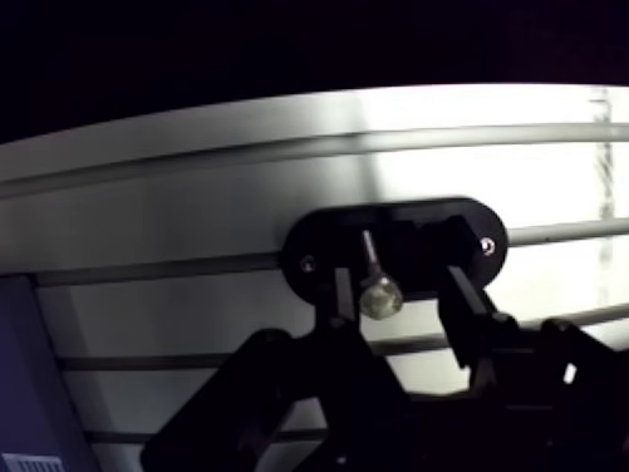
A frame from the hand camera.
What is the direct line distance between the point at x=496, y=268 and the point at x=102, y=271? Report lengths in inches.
7.6 in.

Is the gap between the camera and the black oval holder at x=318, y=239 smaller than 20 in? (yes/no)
Yes.

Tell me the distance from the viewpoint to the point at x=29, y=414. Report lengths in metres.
0.237 m.

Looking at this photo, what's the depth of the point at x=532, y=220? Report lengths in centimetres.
21.8 cm.

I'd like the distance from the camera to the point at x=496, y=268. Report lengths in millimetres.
214 mm.

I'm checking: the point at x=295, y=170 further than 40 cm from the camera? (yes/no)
No.

